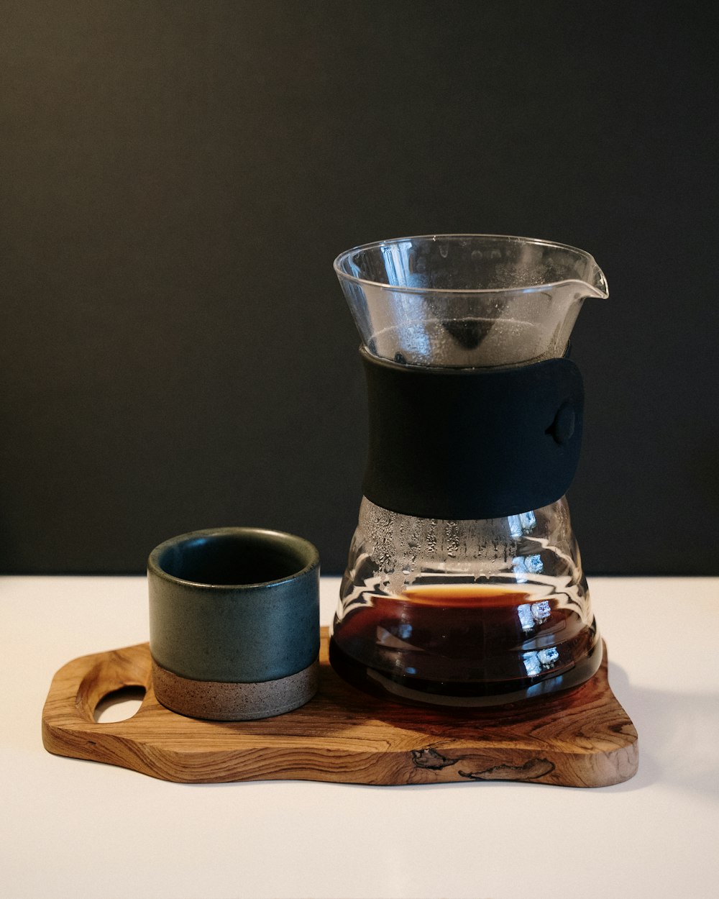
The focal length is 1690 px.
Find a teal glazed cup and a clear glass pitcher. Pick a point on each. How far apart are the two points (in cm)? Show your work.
Teal glazed cup: pixel (234, 623), depth ≈ 79.6 cm
Clear glass pitcher: pixel (470, 544), depth ≈ 81.3 cm
Gap in the image plane ≈ 11.8 cm
Depth gap = 81.3 − 79.6 = 1.7 cm
Distance = √(gap in the image plane² + depth gap²) = √(11.8² + 1.7²) = 11.9 cm
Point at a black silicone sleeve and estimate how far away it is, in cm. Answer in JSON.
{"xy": [472, 438], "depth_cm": 78.6}
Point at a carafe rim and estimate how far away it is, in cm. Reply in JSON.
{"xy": [516, 290], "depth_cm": 76.7}
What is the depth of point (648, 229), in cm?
102.8
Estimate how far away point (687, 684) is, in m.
0.902
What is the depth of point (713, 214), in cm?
102.8
